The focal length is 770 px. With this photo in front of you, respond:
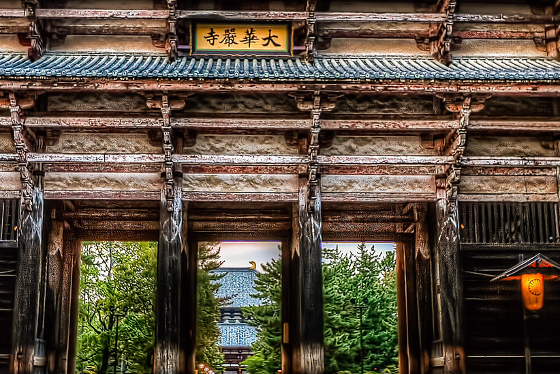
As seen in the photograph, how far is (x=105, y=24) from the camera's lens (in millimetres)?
16025

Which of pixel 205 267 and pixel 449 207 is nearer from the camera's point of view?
pixel 449 207

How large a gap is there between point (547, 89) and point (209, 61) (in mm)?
6501

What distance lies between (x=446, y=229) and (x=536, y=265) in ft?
5.88

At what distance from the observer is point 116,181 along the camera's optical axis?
607 inches

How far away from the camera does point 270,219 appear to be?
18000 mm

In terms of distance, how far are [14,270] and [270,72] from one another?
618cm

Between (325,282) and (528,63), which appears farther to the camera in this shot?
(325,282)

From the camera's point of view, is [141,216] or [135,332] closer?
[141,216]

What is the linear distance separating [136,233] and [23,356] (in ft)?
15.7

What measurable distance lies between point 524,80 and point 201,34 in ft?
21.6

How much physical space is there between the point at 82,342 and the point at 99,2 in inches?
698

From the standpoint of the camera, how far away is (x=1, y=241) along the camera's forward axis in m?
14.8

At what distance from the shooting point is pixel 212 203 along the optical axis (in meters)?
16.2

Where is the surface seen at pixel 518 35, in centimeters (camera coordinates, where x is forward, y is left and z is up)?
(1654, -520, 332)

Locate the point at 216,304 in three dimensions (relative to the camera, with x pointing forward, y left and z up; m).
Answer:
(32.62, 2.69, -4.86)

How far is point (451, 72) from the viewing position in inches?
578

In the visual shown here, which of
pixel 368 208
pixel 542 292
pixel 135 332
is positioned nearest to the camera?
pixel 542 292

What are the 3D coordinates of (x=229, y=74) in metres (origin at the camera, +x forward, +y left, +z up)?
(14.04, 0.93, 2.10)

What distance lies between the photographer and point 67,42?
16.1 meters

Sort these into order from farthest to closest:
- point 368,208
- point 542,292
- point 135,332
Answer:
point 135,332
point 368,208
point 542,292

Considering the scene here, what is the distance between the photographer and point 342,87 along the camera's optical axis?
14.0 metres

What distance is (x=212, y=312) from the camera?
3166cm
